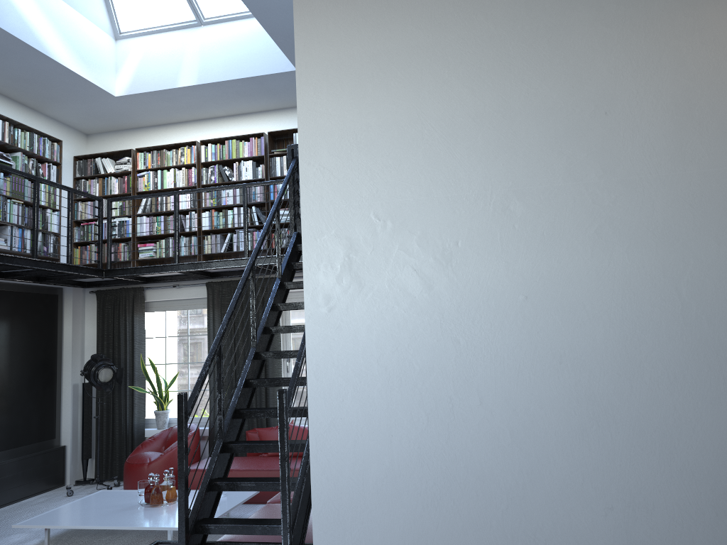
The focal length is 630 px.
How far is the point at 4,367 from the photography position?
699 centimetres

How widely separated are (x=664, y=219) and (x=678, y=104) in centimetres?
48

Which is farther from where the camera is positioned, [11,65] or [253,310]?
[11,65]

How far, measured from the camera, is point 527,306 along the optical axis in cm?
257

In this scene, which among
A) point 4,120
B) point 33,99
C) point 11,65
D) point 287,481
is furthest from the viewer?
point 33,99

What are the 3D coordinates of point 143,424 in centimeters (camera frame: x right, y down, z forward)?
(-272, 219, 778)

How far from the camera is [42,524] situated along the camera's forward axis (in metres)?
5.07

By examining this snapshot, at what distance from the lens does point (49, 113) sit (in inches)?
305

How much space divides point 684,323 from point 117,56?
6.94 metres

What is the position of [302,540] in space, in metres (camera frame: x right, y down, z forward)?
(-0.32, 1.55, 3.32)

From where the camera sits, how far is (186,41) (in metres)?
7.22

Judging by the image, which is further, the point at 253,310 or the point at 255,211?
the point at 255,211

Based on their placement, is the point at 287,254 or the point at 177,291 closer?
the point at 287,254

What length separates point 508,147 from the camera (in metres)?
2.67

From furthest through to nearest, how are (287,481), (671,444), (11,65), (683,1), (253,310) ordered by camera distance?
(11,65)
(253,310)
(287,481)
(683,1)
(671,444)

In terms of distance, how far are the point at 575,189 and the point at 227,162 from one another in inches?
234

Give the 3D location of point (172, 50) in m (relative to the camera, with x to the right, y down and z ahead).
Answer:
(-2.20, -2.27, 7.25)

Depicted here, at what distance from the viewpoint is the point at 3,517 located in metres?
6.30

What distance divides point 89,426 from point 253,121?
4330 millimetres

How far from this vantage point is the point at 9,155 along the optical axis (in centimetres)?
672

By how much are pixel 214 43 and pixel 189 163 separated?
154 cm

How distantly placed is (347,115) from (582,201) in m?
1.09

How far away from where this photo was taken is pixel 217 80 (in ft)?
23.2
